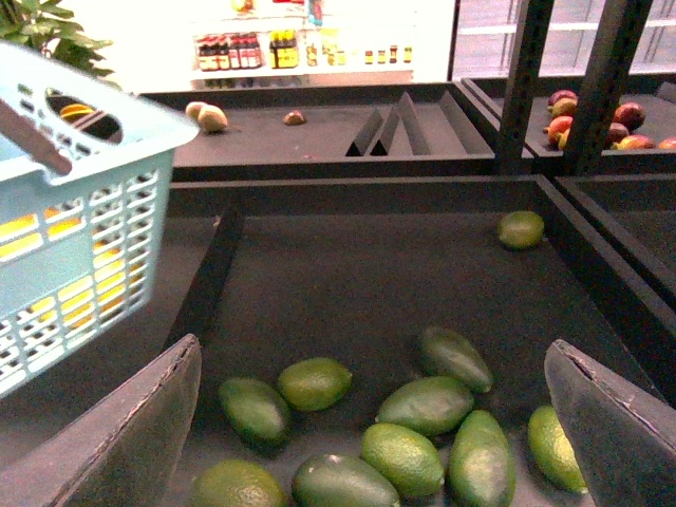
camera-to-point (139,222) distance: 13.6 in
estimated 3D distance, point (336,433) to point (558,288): 17.4 in
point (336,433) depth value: 18.2 in
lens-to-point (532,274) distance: 27.9 in
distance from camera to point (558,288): 26.7 in
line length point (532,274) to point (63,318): 26.2 in
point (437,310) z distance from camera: 25.1 in
